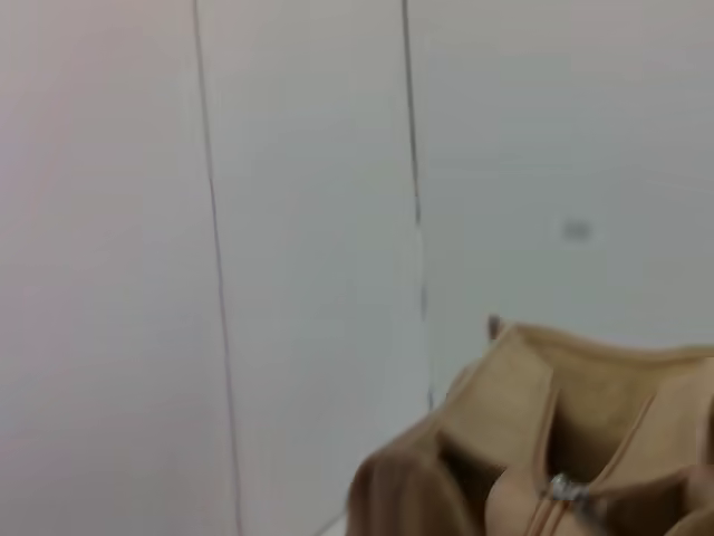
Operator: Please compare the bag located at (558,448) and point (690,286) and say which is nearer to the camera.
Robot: The bag located at (558,448).
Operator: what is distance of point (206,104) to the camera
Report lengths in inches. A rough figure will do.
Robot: 23 in.
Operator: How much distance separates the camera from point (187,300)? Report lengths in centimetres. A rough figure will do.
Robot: 55 cm.
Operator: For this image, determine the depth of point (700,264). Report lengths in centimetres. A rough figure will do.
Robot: 79 cm.
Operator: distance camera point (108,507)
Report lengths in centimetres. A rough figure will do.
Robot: 48 cm.
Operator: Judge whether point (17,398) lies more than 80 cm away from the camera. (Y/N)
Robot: N.
